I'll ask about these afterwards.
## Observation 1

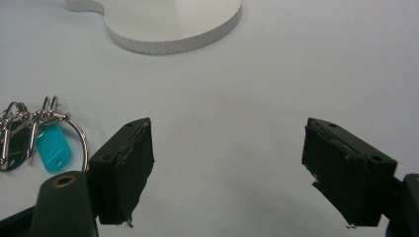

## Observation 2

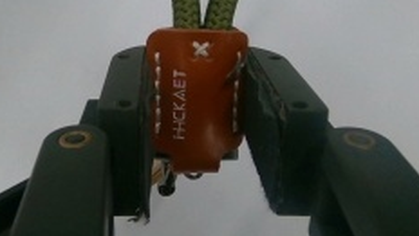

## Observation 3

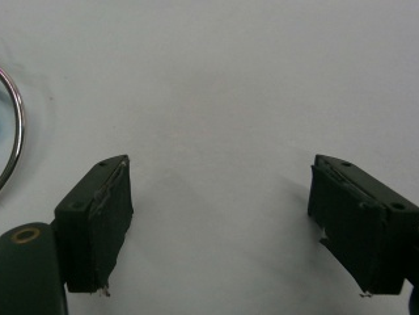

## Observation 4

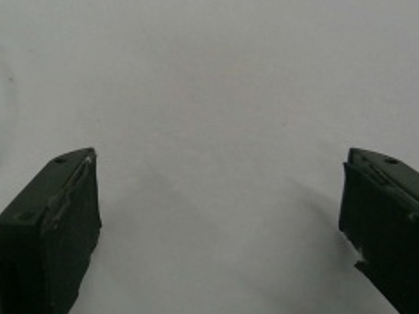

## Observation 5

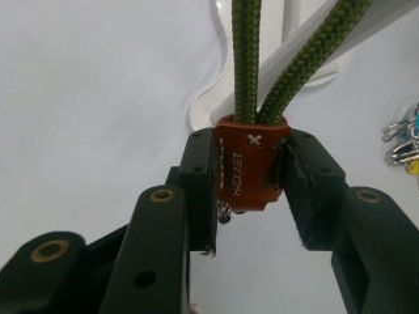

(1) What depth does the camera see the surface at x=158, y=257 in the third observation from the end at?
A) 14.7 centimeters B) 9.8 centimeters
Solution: B)
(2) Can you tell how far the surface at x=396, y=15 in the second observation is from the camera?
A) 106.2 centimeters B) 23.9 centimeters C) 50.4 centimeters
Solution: B)
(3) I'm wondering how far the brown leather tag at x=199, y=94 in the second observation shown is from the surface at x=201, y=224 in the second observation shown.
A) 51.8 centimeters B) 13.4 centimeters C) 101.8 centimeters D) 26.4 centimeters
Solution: B)
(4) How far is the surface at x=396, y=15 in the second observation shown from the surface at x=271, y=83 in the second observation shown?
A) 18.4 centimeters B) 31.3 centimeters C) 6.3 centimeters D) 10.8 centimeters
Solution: A)
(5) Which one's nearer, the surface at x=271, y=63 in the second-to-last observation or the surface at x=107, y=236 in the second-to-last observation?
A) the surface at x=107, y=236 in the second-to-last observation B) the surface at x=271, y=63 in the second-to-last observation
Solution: A)
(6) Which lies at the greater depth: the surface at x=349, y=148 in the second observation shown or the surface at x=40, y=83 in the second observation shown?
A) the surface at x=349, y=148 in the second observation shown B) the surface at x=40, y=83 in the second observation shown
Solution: B)
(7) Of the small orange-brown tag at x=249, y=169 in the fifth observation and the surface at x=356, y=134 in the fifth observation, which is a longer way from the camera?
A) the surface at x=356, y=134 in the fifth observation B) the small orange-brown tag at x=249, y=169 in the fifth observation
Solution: A)
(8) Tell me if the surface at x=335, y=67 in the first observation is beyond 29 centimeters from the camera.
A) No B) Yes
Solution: A)
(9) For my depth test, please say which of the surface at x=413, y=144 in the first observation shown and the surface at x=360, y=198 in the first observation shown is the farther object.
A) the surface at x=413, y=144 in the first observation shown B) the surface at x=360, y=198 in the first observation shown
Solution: A)
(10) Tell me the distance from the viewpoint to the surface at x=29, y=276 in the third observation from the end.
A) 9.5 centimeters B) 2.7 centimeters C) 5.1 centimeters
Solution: C)
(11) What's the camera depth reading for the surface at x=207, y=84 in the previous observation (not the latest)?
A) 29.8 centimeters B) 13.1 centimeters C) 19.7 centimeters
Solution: B)
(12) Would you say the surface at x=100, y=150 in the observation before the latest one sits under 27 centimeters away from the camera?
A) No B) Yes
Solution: B)
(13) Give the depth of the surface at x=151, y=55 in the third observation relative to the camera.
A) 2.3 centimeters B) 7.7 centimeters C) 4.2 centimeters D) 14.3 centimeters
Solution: D)
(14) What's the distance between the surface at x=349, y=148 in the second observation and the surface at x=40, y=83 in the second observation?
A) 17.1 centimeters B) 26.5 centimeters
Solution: A)
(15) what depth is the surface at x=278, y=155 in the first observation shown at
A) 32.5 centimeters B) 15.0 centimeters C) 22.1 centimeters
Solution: B)
